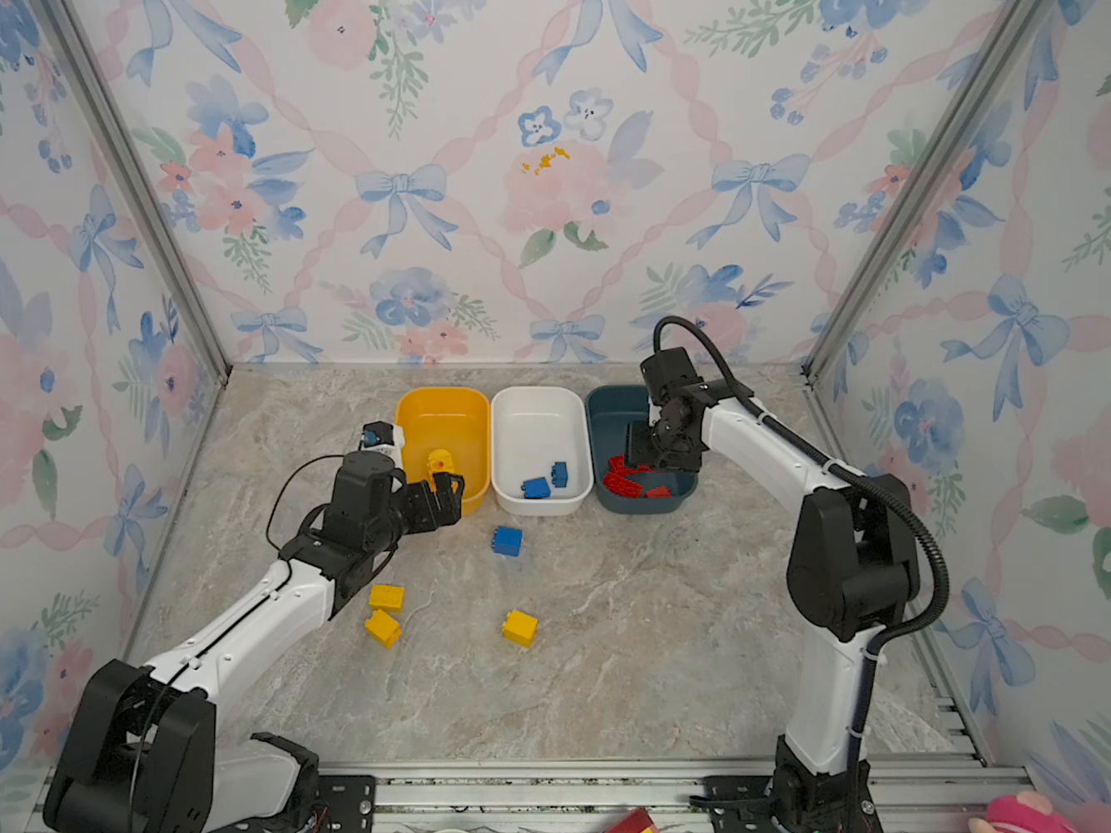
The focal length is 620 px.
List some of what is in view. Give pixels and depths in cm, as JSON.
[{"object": "white plastic bin", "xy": [541, 438], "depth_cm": 112.4}, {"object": "aluminium rail frame", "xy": [530, 811], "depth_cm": 76.8}]
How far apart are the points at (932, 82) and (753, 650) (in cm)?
82.8
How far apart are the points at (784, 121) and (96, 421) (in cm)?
107.4
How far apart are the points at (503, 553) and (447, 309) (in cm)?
47.3
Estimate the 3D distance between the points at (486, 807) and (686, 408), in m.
0.548
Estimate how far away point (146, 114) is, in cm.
88.8
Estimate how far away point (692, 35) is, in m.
0.825
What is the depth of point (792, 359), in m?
1.263
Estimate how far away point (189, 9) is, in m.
0.791
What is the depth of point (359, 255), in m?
1.074
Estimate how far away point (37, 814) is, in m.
0.757
